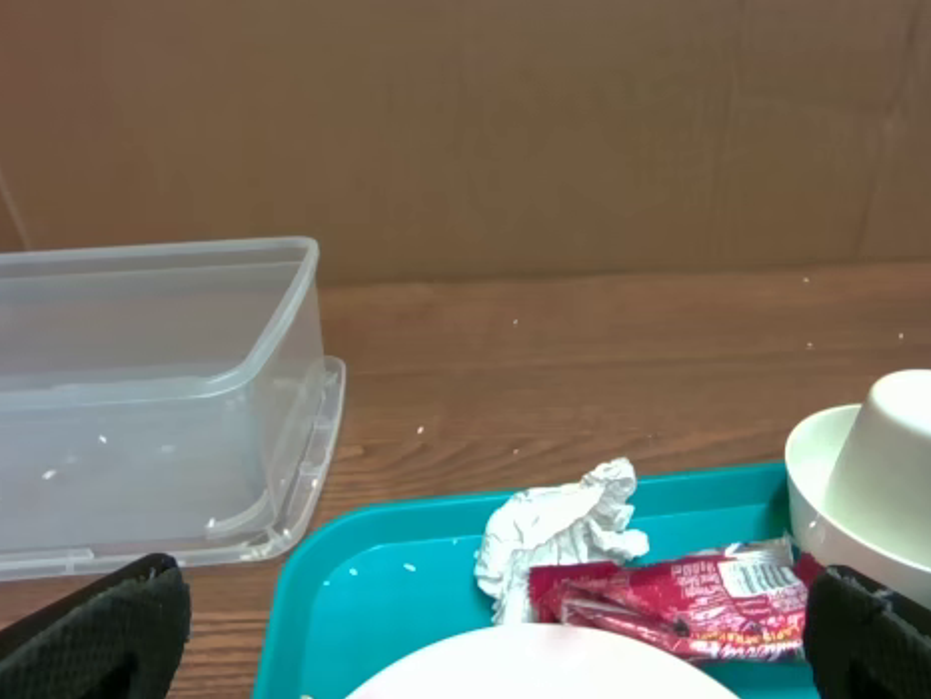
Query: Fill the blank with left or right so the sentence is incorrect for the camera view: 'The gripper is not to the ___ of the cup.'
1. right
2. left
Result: 2. left
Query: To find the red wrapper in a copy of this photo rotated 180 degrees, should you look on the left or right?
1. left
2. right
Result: 1. left
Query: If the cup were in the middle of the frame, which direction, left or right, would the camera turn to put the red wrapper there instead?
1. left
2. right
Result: 1. left
